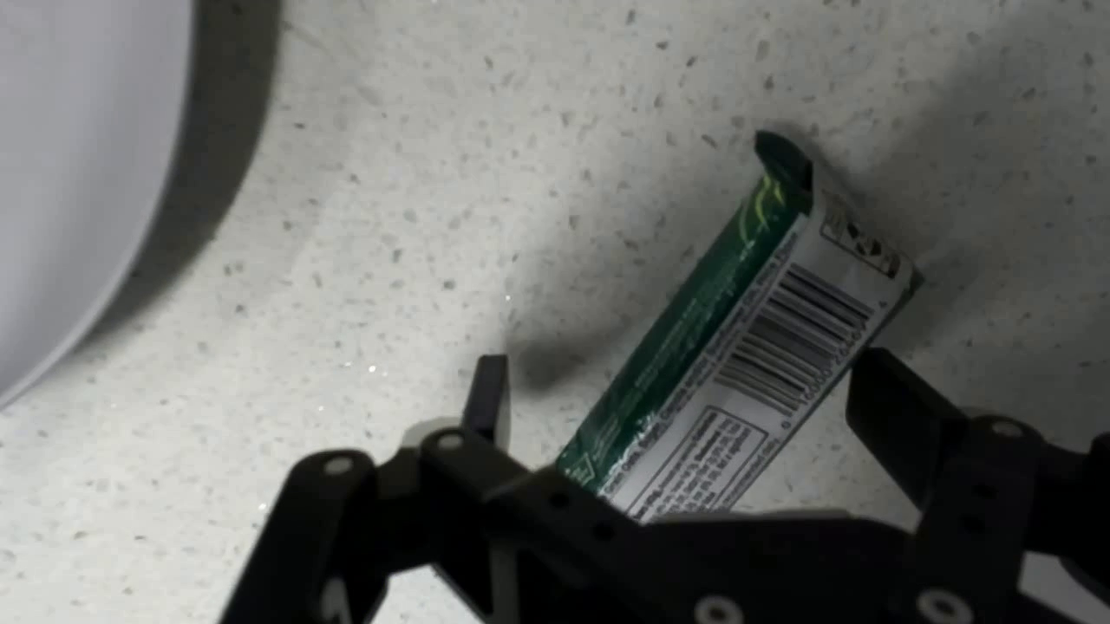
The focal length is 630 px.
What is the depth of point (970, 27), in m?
0.141
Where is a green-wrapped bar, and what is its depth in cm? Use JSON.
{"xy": [745, 347], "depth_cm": 14.3}
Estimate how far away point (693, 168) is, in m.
0.148
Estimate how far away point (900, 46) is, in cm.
14.1
